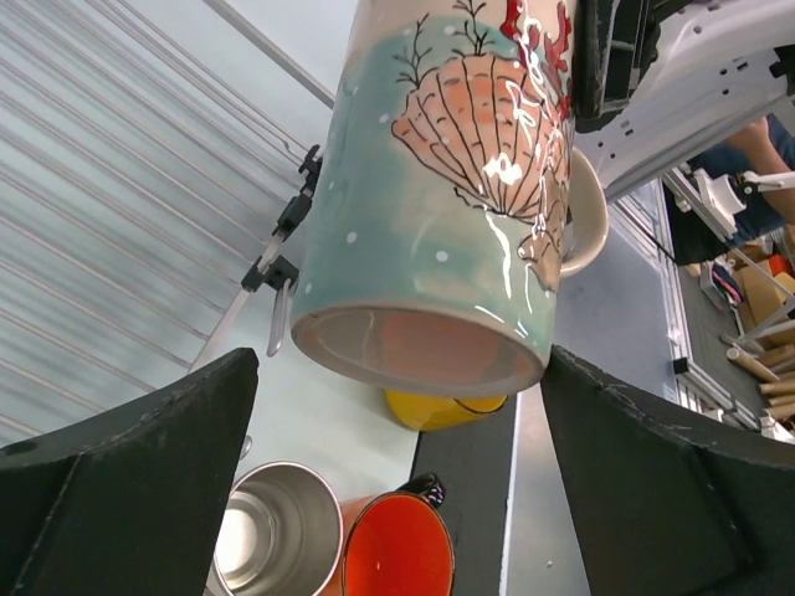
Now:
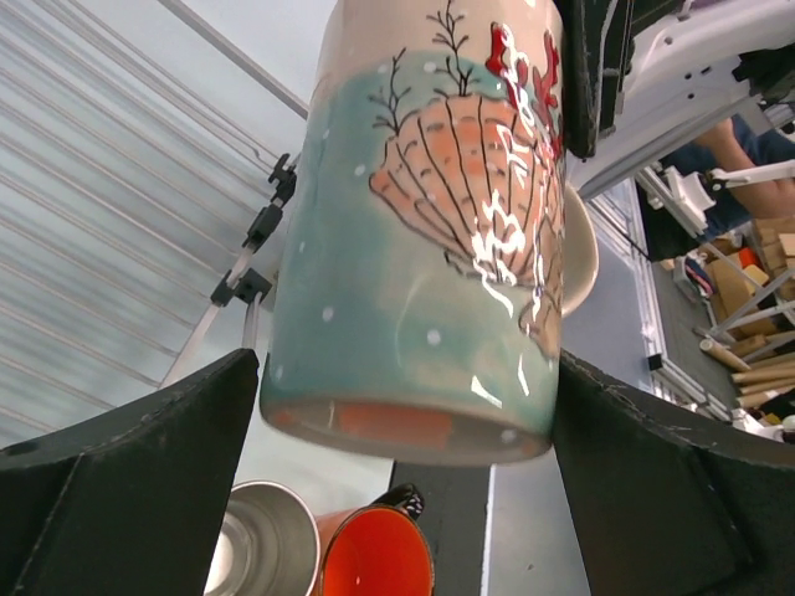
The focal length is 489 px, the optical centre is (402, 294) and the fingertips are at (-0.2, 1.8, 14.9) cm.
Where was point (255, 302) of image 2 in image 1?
[284, 289]
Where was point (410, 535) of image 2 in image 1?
[431, 523]
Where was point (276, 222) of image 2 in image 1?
[305, 211]
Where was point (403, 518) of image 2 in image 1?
[424, 505]
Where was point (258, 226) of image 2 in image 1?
[288, 215]
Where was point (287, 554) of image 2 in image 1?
[310, 535]
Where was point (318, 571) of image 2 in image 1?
[340, 556]
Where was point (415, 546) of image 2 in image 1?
[436, 534]
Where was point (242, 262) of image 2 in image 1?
[272, 249]
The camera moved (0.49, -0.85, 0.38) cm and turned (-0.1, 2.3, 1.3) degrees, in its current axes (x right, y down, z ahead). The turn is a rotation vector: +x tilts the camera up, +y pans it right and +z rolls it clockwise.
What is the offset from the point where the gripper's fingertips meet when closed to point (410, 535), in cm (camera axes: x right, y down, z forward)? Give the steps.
Same point in image 1: (431, 523)
Lens distortion: small, but there's too little parallax to triangulate reliably
Estimated depth: about 32.9 cm
Right of the camera: about 0.6 cm
Down from the camera: about 16.5 cm
From the fingertips = (right, down, depth) - fingertips = (0.6, 16.5, 32.9) - (-0.2, 1.8, 14.9) = (0.8, 14.7, 18.0) cm
Between the fingers? no
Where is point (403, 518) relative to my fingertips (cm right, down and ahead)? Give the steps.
Same point in image 1: (424, 505)
Lens distortion: small
With the camera's turn undone = (424, 505) rotated by (0.1, -2.3, -1.3) degrees = (409, 503)
Disparity in y = 503 - 518 = -15 px
Pixels from centre = 503 - 294 = 209 px
Depth = (focal length * move down - pixels from centre * move ahead) / disparity = (489 * (-0.85) - 209 * 0.38) / (-15) = (-415.65 - 79.42) / (-15) = -495.07 / (-15) = 33.0 cm
Right of the camera: about 0.1 cm
Down from the camera: about 15.3 cm
From the fingertips = (right, down, depth) - fingertips = (0.1, 15.3, 33.0) - (-0.2, 1.8, 14.9) = (0.3, 13.5, 18.1) cm
Between the fingers? no
